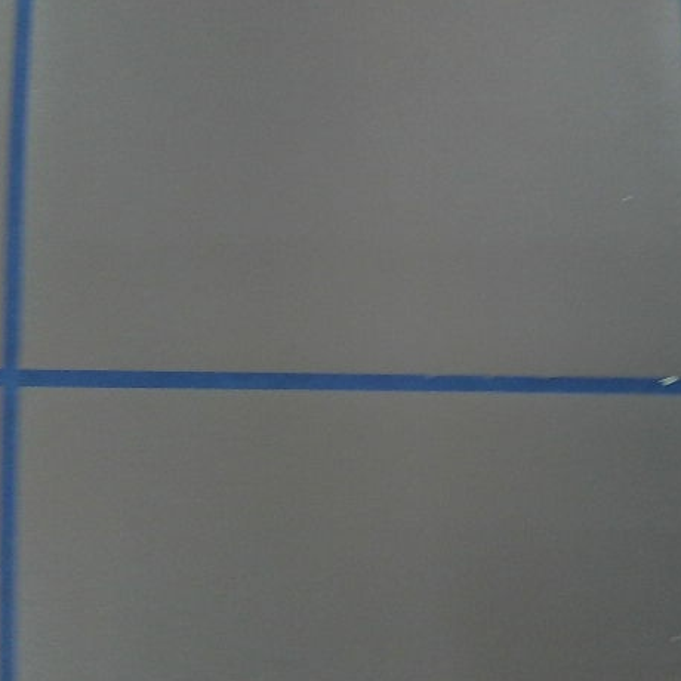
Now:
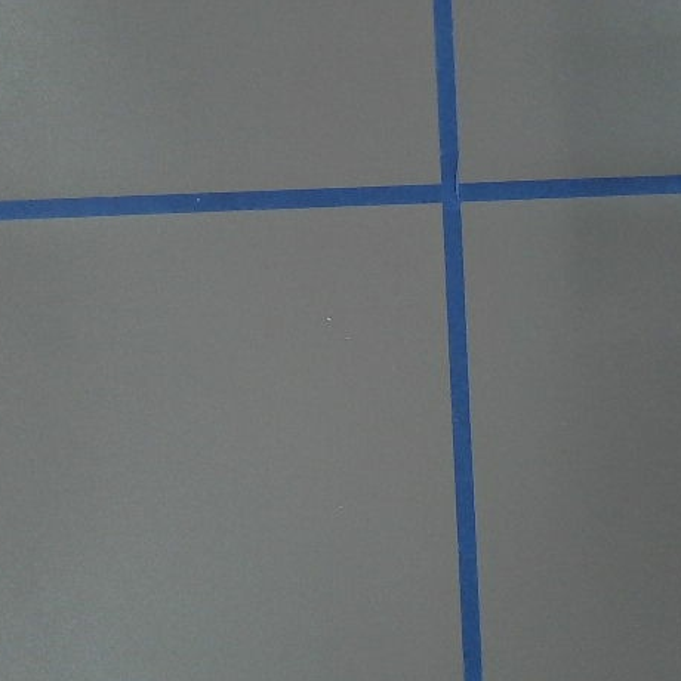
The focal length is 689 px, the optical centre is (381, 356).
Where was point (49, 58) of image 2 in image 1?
out of view
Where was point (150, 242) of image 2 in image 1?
out of view
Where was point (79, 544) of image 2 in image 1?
out of view
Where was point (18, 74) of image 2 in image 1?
out of view
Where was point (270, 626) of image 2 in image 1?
out of view
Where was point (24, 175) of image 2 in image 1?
out of view
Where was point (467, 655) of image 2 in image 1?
out of view
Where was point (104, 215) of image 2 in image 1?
out of view
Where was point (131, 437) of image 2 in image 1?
out of view
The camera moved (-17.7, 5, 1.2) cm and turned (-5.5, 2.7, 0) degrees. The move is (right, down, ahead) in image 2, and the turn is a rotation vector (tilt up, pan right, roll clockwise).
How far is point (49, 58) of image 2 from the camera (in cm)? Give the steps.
In image 1: out of view, so can't triangulate
Estimated depth ≈ 35.3 cm
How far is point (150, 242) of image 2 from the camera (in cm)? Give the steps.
In image 1: out of view, so can't triangulate
Estimated depth ≈ 35.6 cm
